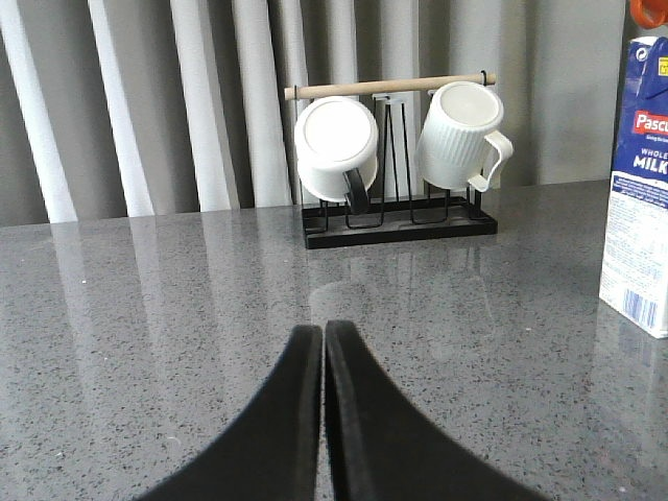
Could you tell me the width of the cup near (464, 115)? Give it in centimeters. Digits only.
9.5
